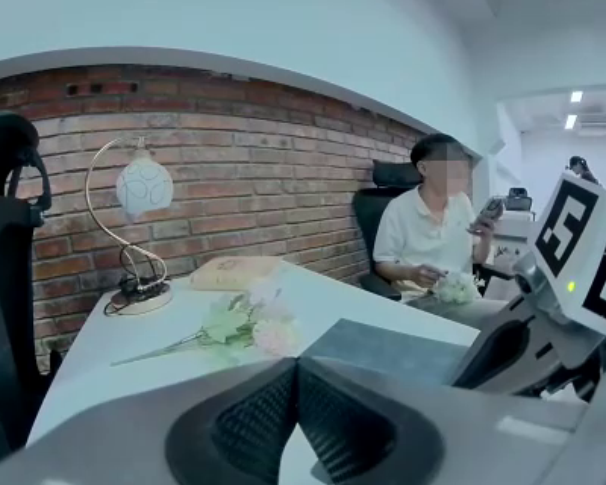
The depth of the spot at pixel x=252, y=87 is 0.760 m.
The notebook seen at x=394, y=352 and the spot at pixel x=161, y=375 sit about 0.321 m from each other.
In camera coordinates, the notebook seen at x=394, y=352 has a depth of 0.291 m.
Comparing how far the spot at pixel x=124, y=237 and the spot at pixel x=146, y=208 are from the camera, the nearer is the spot at pixel x=146, y=208.
The z-distance from the camera to the spot at pixel x=461, y=259 is 0.899 m.
Out of the spot at pixel x=291, y=132 and the spot at pixel x=143, y=197, the one further from the camera is the spot at pixel x=291, y=132.
Looking through the camera, the spot at pixel x=161, y=375 is about 0.248 m away.
